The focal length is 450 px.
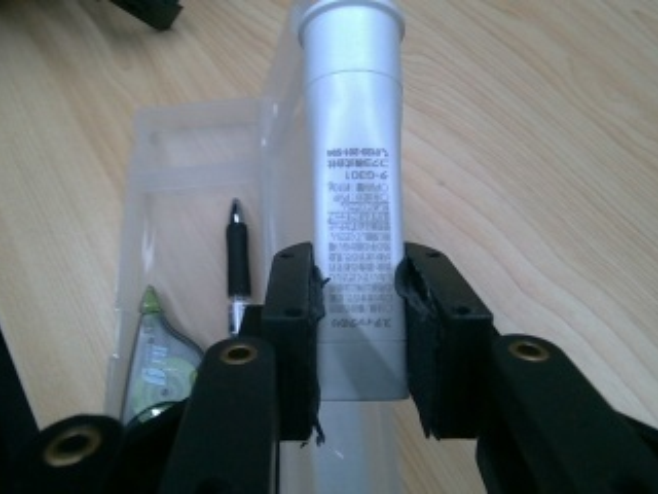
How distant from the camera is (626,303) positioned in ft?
0.718

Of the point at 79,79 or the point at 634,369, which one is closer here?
the point at 634,369

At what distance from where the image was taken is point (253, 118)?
0.874ft

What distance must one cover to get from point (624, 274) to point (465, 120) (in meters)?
0.117

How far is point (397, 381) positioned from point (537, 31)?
0.932 feet

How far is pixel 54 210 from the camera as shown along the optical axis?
24.5 cm

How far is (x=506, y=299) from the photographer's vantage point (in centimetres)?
22.1

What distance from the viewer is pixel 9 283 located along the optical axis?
23.0cm

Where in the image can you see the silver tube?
(354,194)

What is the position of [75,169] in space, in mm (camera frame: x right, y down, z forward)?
(-148, -45, 256)

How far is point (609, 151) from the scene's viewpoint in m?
0.252

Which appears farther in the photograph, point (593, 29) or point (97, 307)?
point (593, 29)

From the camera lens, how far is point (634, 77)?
27.1cm

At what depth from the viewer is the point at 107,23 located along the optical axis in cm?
30.0

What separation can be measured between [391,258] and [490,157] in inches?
7.30

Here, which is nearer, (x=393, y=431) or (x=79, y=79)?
(x=393, y=431)

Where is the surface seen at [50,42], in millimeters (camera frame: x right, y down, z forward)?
(-188, -138, 295)

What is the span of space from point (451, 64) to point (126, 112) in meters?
0.203
